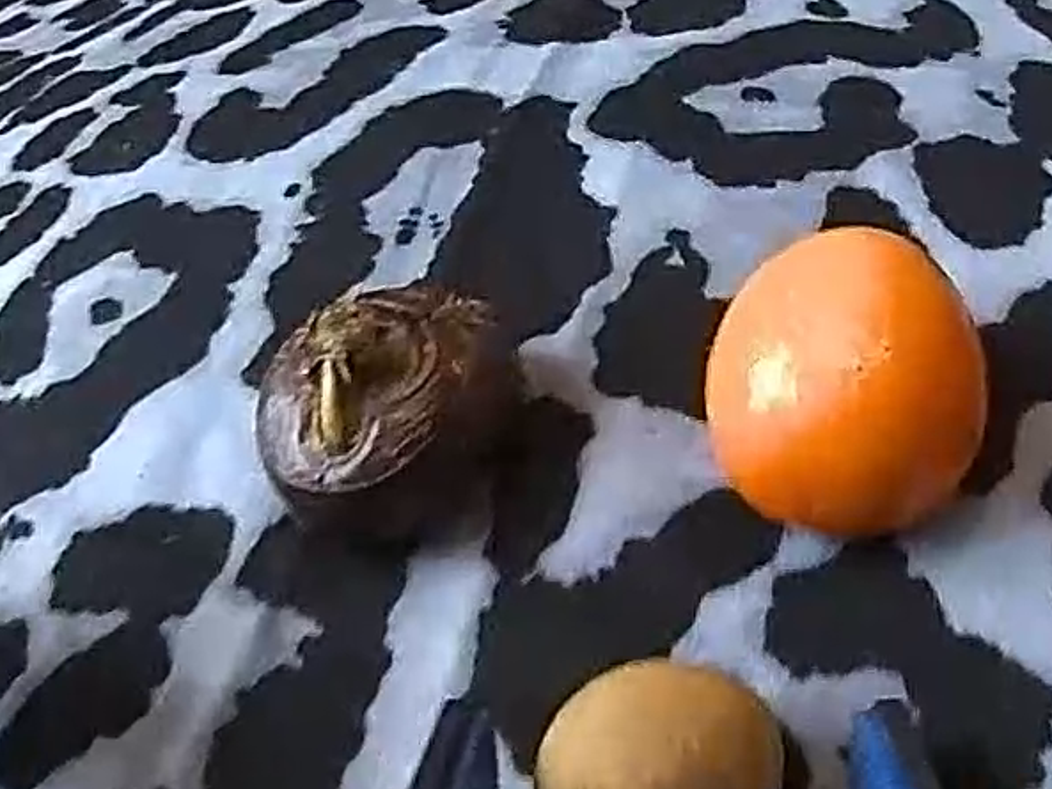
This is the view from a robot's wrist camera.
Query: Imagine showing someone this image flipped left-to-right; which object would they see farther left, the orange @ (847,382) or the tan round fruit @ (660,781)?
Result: the orange
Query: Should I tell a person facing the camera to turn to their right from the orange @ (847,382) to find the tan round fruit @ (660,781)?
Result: yes
